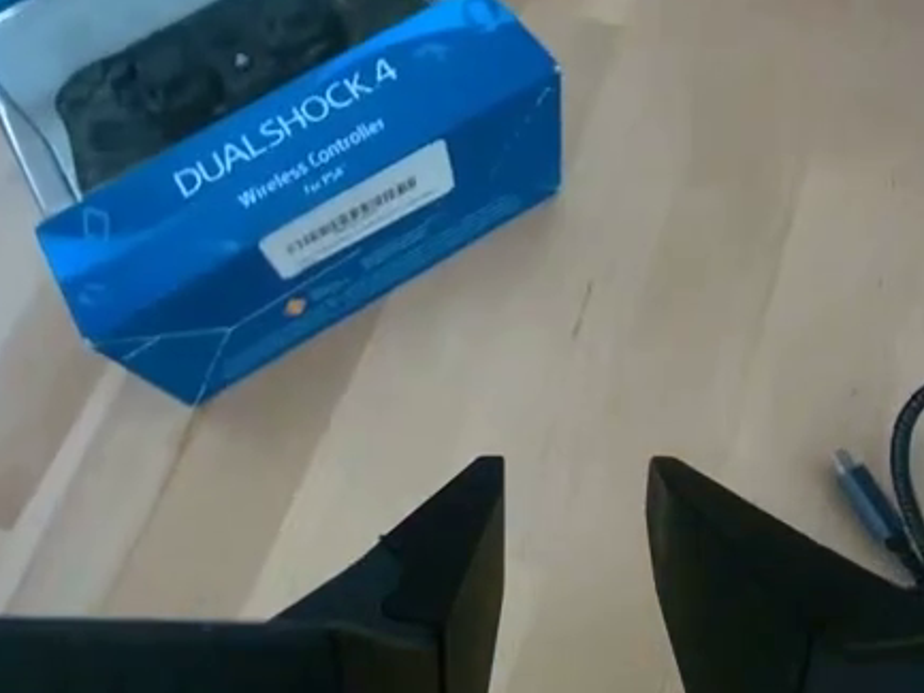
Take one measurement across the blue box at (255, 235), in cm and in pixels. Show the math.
Physical span: about 16.9 cm
Opposite edges: (81, 331), (558, 70)
Span in the image = sqrt((558 - 81)^2 + (331 - 70)^2) = 544 px
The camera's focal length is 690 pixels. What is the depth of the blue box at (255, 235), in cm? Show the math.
Distance from the camera = focal length * physical span / span in the image = 690 * 16.9 / 544 = 21.4 cm
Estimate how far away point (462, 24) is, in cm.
23.3
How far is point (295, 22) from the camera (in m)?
0.26
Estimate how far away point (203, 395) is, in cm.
25.6
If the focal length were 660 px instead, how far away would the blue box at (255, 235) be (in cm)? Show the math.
Distance from the camera = focal length * physical span / span in the image = 660 * 16.9 / 544 = 20.5 cm
